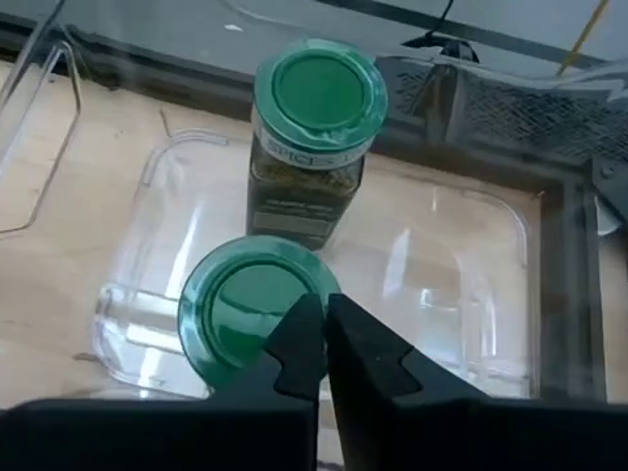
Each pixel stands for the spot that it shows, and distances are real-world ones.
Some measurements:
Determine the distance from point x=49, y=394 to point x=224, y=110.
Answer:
~18.0 centimetres.
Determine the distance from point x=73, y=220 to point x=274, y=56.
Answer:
~15.3 centimetres.
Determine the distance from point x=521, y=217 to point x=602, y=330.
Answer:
~7.6 centimetres.
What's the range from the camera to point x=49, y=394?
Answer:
~19.3 centimetres.
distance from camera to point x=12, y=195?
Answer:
~22.3 centimetres.
